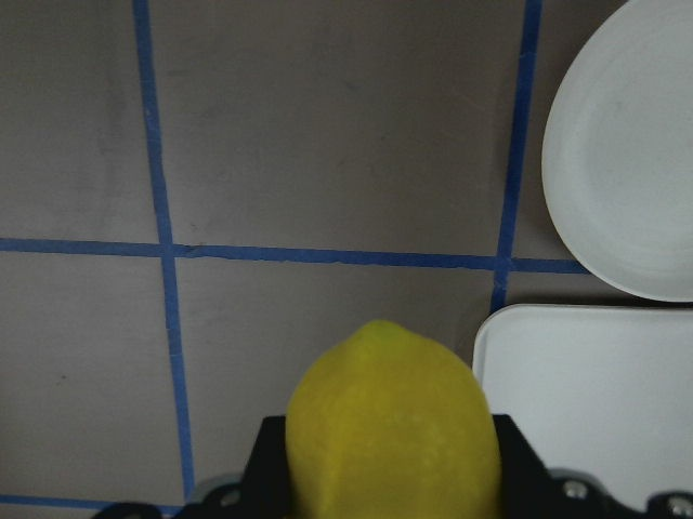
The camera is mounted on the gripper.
Can you tell how far the point at [598, 125] is from the camera? Reply in plain English.
31.2 cm, roughly.
In this picture, how far from the camera is the point at [192, 297]? Reply in plain English.
The depth is 36.7 cm.
distance from camera to the point at [526, 18]? Reply in plain English.
Roughly 29.8 cm from the viewpoint.
The point at [285, 291] and the point at [667, 195]: distance? Reply in plain English.
About 26.3 cm apart.
